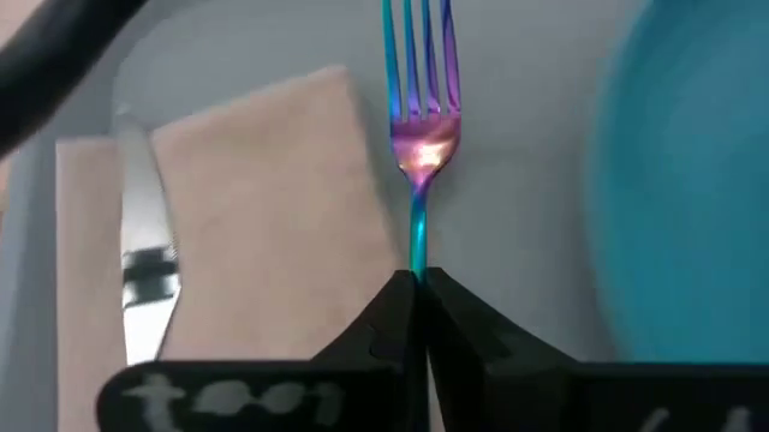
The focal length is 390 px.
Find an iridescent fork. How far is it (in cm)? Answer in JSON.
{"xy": [419, 132], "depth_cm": 11.2}
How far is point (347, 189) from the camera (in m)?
0.142
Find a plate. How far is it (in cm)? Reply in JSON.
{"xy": [696, 180], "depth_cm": 12.1}
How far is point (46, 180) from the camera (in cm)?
14.4
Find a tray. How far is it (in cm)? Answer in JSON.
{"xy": [517, 180], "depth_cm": 13.7}
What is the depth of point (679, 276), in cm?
11.4
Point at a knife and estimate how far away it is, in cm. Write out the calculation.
Location: (147, 240)
Opposite edges: (120, 237), (170, 236)
Span in the image = √((170 − 120)² + (237 − 236)²) = 50 px
Real span ≈ 1.9 cm
Depth = focal length × real span ÷ span in the image = 390 × 1.9 ÷ 50 = 14.8 cm
